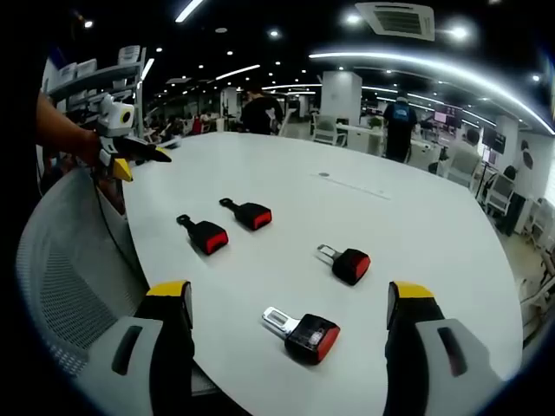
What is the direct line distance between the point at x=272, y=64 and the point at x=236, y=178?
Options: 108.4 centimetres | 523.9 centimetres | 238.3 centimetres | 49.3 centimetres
523.9 centimetres
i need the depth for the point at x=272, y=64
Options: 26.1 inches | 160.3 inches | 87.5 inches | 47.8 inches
160.3 inches
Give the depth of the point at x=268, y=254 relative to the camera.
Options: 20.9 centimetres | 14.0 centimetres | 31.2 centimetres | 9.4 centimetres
31.2 centimetres
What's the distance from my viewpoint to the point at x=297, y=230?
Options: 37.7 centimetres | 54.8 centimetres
37.7 centimetres
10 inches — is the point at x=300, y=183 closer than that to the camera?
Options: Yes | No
No
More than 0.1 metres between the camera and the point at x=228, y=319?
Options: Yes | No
Yes
